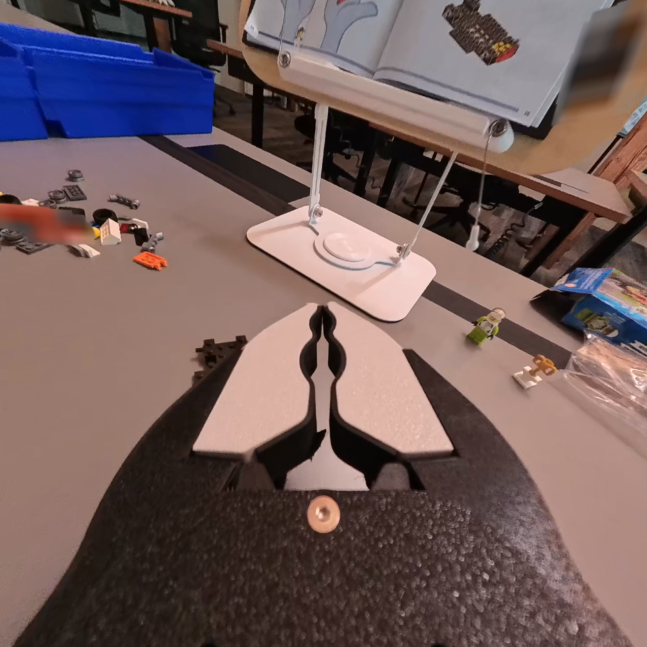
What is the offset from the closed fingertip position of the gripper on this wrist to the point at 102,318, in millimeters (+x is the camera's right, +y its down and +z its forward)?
(-179, 4, 76)

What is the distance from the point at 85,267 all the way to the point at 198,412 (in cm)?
27.2

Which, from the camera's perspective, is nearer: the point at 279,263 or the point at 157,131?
the point at 279,263

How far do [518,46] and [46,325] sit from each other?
0.397 meters

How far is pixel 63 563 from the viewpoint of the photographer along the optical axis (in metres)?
0.126

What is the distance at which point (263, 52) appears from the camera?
0.261m

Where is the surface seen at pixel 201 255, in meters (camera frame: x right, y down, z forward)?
(-0.135, -0.075, 0.300)

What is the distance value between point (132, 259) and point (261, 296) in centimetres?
13.5

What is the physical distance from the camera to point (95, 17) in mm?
4036

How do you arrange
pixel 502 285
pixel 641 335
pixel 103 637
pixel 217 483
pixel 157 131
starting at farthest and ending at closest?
pixel 157 131
pixel 502 285
pixel 641 335
pixel 217 483
pixel 103 637

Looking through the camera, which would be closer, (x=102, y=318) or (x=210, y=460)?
(x=210, y=460)

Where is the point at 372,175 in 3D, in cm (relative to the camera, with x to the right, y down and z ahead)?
(54.1, -162.3, 297.5)

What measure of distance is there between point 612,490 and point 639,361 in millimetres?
180

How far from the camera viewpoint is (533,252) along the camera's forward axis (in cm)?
211.4

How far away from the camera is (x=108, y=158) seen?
41.3 centimetres

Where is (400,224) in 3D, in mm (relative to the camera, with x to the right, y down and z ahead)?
(133, -170, 468)

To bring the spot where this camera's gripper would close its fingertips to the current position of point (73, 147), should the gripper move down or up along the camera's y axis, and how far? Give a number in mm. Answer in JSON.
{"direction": "up", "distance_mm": 261}

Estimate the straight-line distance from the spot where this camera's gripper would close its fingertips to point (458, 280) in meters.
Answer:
0.305

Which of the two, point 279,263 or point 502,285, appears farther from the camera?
point 502,285

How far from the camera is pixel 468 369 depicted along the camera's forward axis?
264mm

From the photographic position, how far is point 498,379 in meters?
0.264

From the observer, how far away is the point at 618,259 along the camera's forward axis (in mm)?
2678

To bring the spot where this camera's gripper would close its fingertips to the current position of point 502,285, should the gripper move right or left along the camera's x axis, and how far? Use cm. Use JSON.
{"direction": "right", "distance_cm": 26.1}

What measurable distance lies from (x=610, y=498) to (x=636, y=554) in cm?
3.3

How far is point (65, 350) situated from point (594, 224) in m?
5.027

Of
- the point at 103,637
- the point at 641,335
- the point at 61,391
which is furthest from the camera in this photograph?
the point at 641,335

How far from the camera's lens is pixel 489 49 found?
195mm
